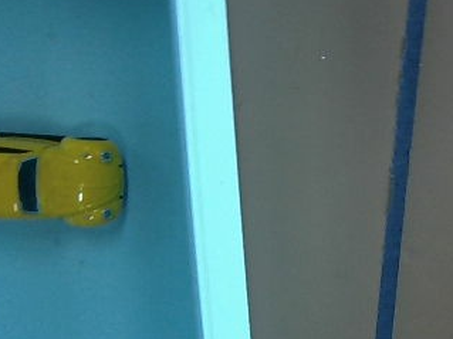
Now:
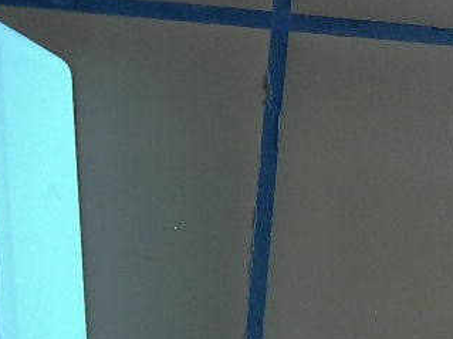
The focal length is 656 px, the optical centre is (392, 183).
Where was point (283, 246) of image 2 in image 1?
[432, 77]
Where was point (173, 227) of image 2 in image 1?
[322, 57]
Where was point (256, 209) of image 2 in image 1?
[405, 38]
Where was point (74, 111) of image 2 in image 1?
out of view
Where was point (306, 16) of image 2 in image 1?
out of view
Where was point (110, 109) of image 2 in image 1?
out of view
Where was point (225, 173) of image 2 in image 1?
[374, 0]
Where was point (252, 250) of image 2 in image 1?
[400, 81]
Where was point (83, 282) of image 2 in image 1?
[232, 112]
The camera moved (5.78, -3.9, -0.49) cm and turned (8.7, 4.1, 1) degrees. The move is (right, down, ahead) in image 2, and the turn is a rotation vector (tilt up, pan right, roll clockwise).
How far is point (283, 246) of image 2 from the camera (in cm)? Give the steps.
Match in image 1: (432, 77)
Lens distortion: small
Corrected for the turn = (432, 77) rotated by (-8.7, -4.1, -1) degrees = (384, 177)
Parallax in x = 384 - 283 = 101 px
Pixels from centre = 384 - 392 = -8 px
Depth = (focal length · move right - pixels from centre · move ahead) / parallax = (656 · 5.78 - (-8) · (-0.49)) / 101 = (3791.68 - 3.92) / 101 = 3787.76 / 101 = 37.5 cm
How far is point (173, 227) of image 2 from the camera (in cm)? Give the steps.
Match in image 1: (322, 57)
Lens distortion: small
Corrected for the turn = (322, 57) rotated by (-8.7, -4.1, -1) degrees = (274, 159)
Parallax in x = 274 - 173 = 101 px
Pixels from centre = 274 - 392 = -118 px
Depth = (focal length · move right - pixels from centre · move ahead) / parallax = (656 · 5.78 - (-118) · (-0.49)) / 101 = (3791.68 - 57.82) / 101 = 3733.86 / 101 = 37.0 cm
